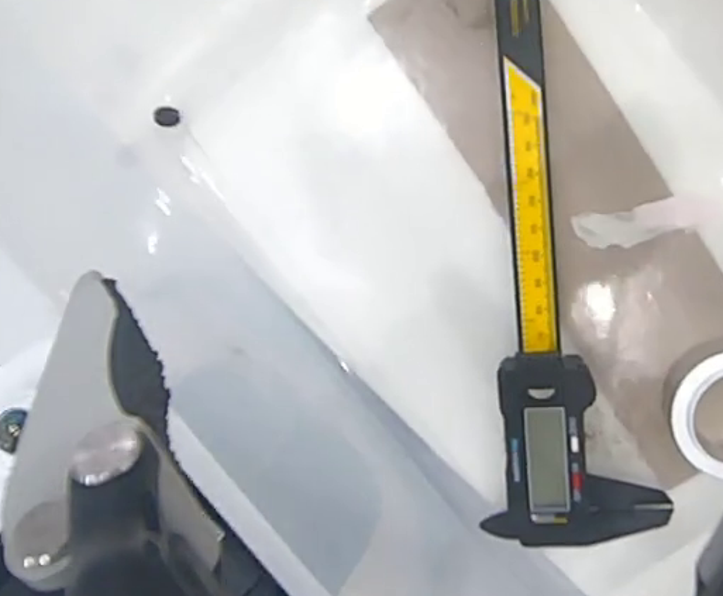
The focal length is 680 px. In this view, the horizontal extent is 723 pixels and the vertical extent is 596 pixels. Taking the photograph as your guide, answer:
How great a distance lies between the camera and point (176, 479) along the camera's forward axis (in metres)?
0.091

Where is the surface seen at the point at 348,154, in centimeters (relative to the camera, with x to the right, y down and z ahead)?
(-0.5, -5.5, 25.8)

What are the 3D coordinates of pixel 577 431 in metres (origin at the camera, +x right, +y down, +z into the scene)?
(0.078, 0.048, 0.239)

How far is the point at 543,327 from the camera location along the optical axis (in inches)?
9.44

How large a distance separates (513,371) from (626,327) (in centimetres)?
4.7

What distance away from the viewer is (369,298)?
26.7 cm

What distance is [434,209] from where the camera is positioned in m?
0.254

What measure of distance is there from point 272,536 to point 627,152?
0.561 ft

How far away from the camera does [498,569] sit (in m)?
0.263

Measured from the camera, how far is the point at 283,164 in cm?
26.5

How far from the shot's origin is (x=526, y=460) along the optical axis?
0.246 m

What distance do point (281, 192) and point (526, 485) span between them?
14.5 centimetres

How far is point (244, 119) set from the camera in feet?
0.870

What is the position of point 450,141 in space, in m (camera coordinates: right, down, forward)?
(0.033, -0.059, 0.247)

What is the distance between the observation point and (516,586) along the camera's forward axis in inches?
10.30

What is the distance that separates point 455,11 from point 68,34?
12.8 cm

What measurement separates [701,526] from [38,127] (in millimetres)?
277

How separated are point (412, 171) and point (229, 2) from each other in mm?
95
